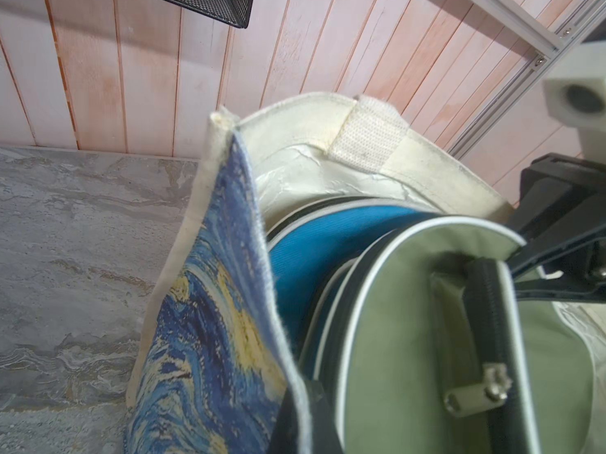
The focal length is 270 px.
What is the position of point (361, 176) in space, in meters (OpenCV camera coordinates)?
(0.034, -0.027, 0.163)

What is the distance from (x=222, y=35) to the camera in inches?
15.76

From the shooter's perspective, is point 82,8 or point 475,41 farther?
point 475,41

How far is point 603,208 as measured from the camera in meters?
0.144

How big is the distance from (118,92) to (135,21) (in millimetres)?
97

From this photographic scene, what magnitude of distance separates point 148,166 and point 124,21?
0.179 metres

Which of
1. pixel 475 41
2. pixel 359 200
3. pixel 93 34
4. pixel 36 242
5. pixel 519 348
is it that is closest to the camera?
pixel 519 348

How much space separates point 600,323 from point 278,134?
22.9 centimetres

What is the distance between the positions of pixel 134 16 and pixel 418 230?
0.421 m

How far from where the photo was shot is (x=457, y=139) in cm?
79.4

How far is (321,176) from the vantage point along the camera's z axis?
156mm

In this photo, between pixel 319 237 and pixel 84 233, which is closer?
pixel 319 237

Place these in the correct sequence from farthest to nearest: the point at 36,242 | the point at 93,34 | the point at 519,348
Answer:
the point at 93,34
the point at 36,242
the point at 519,348

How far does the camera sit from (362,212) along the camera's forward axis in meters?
0.149

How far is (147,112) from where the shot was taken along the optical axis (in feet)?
1.434

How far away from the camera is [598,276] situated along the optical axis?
0.144 meters

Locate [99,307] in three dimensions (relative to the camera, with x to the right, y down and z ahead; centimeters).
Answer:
(-22.9, 8.5, 30.8)

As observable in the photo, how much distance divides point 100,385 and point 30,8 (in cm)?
38.9

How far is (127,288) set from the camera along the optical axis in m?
0.331

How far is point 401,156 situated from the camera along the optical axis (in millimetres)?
167

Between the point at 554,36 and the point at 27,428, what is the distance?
1.000 m

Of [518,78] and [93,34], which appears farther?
[518,78]

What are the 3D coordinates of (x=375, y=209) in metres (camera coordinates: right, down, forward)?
(0.040, -0.009, 0.152)
